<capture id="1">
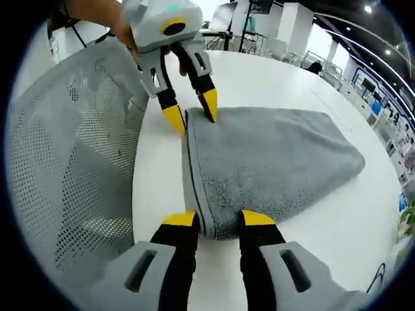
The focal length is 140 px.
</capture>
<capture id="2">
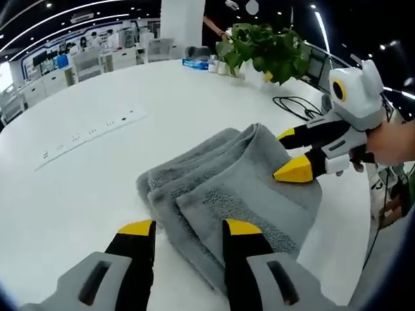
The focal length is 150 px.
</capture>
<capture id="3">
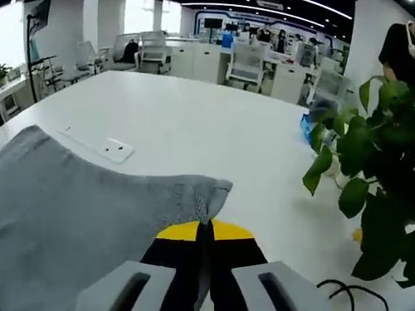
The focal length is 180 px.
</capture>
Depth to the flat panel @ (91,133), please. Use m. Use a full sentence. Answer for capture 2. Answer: Relative to the camera, the flat panel @ (91,133) sits at a depth of 0.235 meters.
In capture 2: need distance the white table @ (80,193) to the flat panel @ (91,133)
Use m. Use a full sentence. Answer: A string stretched from the white table @ (80,193) to the flat panel @ (91,133) would measure 0.147 meters.
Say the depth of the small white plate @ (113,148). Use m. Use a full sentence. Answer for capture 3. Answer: In camera coordinates, the small white plate @ (113,148) has a depth of 0.359 meters.
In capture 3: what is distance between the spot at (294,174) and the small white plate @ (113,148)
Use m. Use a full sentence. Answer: The distance from the spot at (294,174) to the small white plate @ (113,148) is 0.408 meters.
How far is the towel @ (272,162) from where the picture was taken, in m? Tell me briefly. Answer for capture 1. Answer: The depth at the towel @ (272,162) is 0.164 meters.
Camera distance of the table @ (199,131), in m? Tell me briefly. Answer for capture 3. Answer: From the lens, the table @ (199,131) is about 0.445 meters away.
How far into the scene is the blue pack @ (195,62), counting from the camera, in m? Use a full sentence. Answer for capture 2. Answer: As far as I can tell, the blue pack @ (195,62) is 0.654 meters from the camera.
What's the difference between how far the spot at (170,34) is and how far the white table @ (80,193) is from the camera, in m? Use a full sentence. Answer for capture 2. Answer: The spot at (170,34) is more remote from the camera than the white table @ (80,193) by 2.308 meters.
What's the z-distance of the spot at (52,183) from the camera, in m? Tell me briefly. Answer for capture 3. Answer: The depth at the spot at (52,183) is 0.246 meters.
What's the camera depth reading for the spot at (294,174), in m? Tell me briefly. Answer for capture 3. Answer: The depth of the spot at (294,174) is 0.357 meters.
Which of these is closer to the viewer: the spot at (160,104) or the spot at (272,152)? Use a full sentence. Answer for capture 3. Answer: Of the spot at (272,152) and the spot at (160,104), the one nearer the lens is the spot at (272,152).
